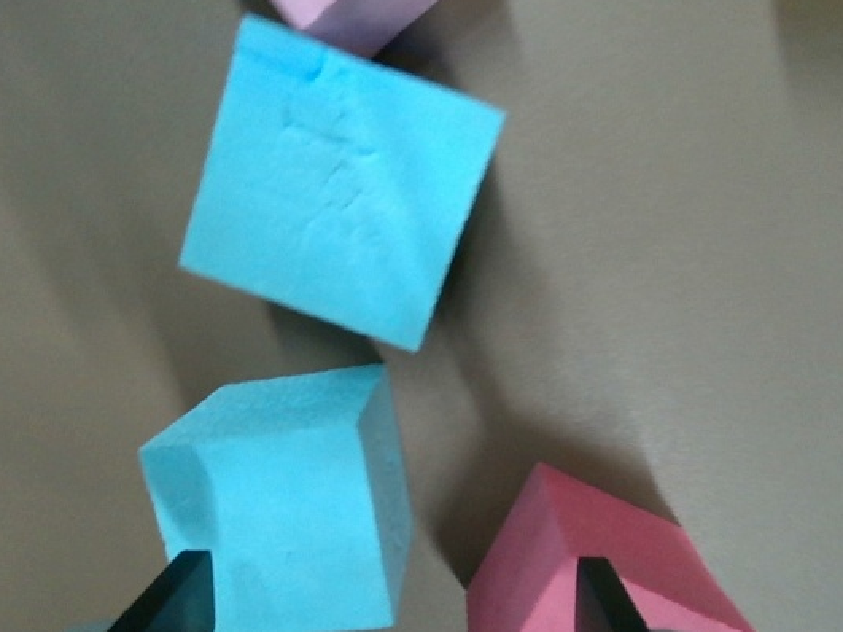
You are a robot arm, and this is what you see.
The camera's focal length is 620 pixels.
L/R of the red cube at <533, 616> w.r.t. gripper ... Right.
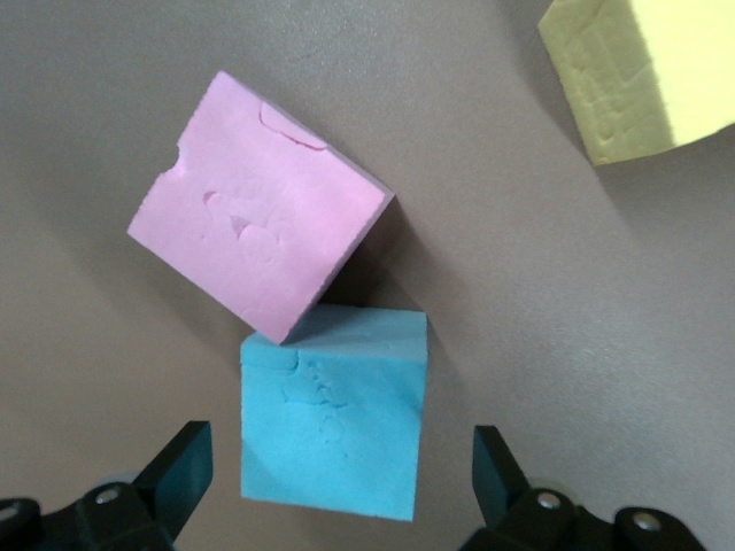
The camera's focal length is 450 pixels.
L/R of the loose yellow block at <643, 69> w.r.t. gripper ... Right.
